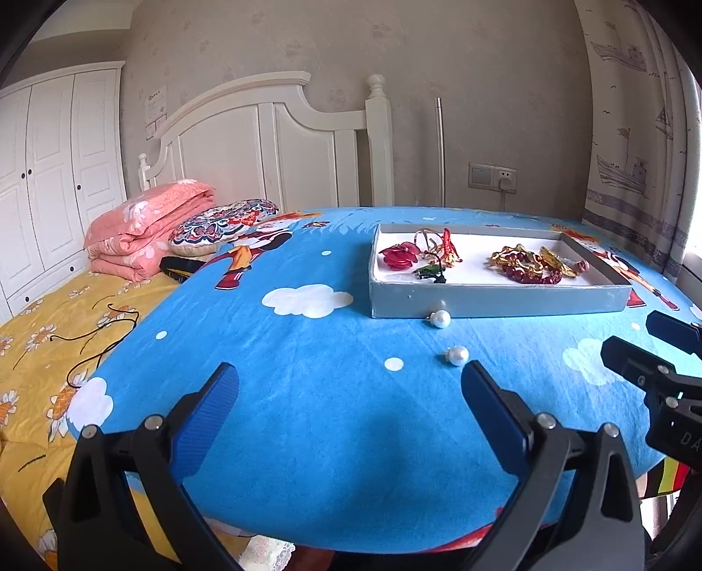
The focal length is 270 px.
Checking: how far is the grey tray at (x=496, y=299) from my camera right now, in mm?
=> 197 mm
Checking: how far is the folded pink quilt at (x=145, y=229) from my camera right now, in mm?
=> 767 mm
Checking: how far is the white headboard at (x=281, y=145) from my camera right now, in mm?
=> 914 mm
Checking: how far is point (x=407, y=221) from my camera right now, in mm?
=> 480 mm
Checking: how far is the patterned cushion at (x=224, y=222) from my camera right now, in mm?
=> 676 mm
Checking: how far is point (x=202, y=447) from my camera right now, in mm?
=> 72 mm
